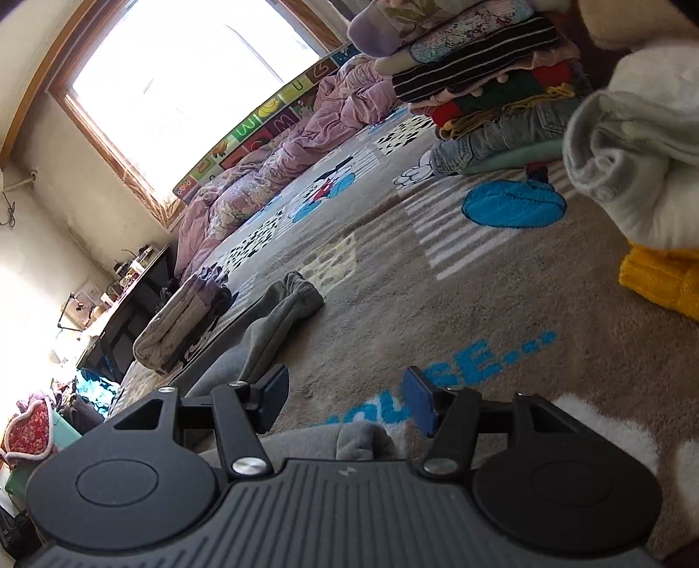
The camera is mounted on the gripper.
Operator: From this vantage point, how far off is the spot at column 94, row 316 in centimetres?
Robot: about 161.1 cm
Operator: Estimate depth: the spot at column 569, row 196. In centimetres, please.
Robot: about 21.1 cm
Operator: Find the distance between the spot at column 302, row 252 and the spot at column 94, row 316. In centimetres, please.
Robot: about 189.0 cm
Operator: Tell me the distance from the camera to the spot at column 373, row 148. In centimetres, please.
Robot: about 79.2 cm
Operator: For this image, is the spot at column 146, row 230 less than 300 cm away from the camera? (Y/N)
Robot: Y
